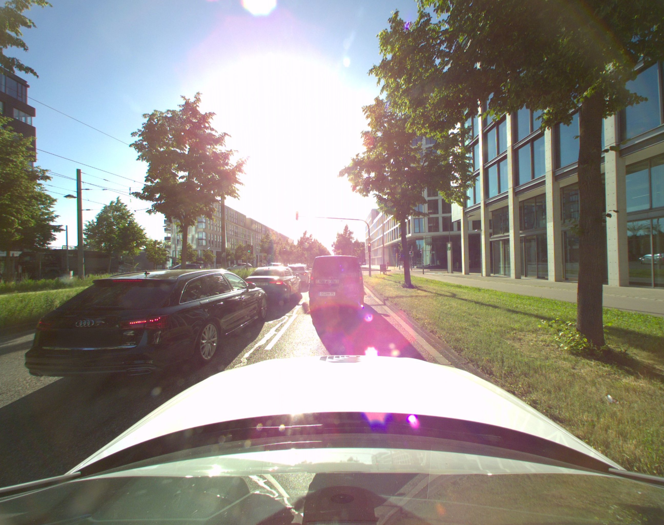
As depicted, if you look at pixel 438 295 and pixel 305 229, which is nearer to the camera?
pixel 438 295

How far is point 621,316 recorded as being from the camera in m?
6.39

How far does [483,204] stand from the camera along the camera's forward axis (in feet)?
81.4

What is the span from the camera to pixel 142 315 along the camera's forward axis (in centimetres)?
301

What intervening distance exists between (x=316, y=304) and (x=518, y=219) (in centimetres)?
2043

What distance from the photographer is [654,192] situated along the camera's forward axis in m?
13.0

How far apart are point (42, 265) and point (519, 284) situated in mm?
45131

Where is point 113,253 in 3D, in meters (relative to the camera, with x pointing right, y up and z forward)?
(-29.73, 0.97, 33.07)

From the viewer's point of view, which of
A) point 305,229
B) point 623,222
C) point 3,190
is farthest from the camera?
point 305,229

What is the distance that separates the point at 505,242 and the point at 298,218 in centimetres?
2054

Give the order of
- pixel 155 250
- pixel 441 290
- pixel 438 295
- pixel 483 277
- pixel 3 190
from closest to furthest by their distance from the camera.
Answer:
1. pixel 438 295
2. pixel 441 290
3. pixel 3 190
4. pixel 483 277
5. pixel 155 250

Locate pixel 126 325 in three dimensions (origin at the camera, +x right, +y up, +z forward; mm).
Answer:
(-2525, -763, 2991)

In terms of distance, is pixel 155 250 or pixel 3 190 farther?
pixel 155 250

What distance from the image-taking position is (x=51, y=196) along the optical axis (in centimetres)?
1553

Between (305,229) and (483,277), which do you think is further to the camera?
(305,229)

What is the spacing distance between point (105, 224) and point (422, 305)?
41.8 meters

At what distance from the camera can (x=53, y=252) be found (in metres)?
27.1

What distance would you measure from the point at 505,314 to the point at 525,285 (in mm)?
10881

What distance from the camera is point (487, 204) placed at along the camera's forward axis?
24.4 meters

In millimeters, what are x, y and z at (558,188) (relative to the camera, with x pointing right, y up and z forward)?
(14833, 4772, 16609)

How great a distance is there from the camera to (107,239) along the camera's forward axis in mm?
31787

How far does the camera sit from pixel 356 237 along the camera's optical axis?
69903 mm

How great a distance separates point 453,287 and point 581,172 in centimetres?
1111
